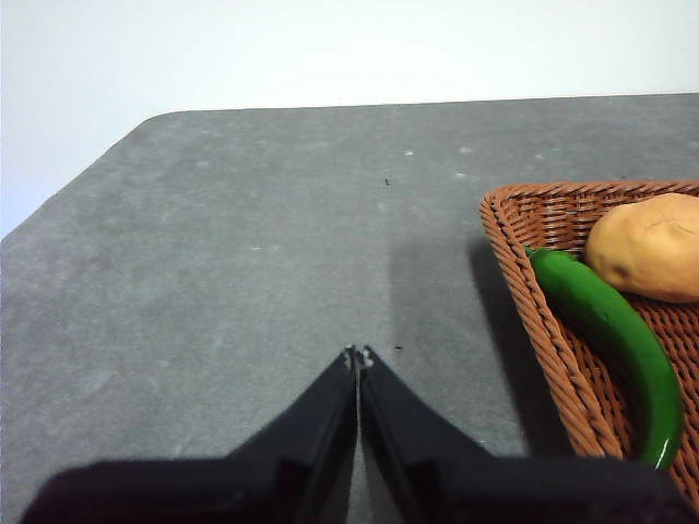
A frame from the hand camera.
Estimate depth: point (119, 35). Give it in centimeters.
Looks like 66.7 centimeters.

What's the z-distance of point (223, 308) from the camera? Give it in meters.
Close to 0.342 meters.

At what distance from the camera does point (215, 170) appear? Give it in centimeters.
54.4 centimeters, roughly.

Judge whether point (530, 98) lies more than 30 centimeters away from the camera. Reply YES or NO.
YES

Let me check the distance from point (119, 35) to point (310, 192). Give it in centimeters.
Estimated: 40.2 centimeters.

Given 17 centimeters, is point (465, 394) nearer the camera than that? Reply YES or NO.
NO

